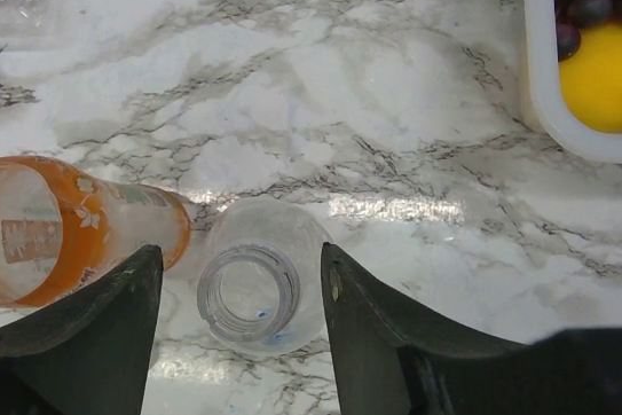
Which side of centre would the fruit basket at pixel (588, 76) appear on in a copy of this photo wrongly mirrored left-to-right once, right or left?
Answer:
Left
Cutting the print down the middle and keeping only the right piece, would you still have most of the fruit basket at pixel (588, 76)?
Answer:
Yes
